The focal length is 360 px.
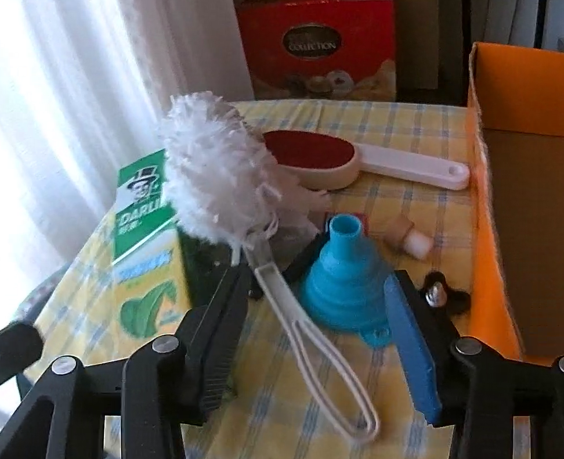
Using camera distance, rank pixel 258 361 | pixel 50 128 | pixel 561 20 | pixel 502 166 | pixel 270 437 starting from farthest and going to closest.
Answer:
1. pixel 561 20
2. pixel 50 128
3. pixel 502 166
4. pixel 258 361
5. pixel 270 437

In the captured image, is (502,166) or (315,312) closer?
(315,312)

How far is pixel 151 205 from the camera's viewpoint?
0.27 m

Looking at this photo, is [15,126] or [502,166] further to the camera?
[15,126]

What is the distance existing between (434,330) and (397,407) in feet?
0.41

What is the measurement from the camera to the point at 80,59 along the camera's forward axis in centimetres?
38.1

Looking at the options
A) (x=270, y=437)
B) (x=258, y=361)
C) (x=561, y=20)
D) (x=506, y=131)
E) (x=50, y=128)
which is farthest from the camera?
(x=561, y=20)

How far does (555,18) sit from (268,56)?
0.88m

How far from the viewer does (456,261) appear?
231 mm

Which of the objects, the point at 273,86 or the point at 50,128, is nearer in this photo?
the point at 50,128

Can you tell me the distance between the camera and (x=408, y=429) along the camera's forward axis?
0.547ft

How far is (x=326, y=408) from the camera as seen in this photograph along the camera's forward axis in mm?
179

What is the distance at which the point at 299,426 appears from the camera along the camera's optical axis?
18.2cm

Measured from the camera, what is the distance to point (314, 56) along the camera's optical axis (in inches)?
24.90

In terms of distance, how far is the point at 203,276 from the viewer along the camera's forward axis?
0.24 meters

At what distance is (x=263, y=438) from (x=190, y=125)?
0.740 feet

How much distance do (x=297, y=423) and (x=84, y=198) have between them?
1.556ft

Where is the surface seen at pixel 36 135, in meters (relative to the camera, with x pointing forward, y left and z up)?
(0.403, 0.348, 0.116)

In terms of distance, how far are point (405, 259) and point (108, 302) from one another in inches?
9.30

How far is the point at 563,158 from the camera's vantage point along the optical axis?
0.860ft

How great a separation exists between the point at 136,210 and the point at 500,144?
336 millimetres

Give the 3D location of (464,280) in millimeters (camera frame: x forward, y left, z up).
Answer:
(219, -122, -38)

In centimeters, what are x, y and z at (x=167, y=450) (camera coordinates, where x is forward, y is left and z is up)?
(5.2, 2.1, -3.9)
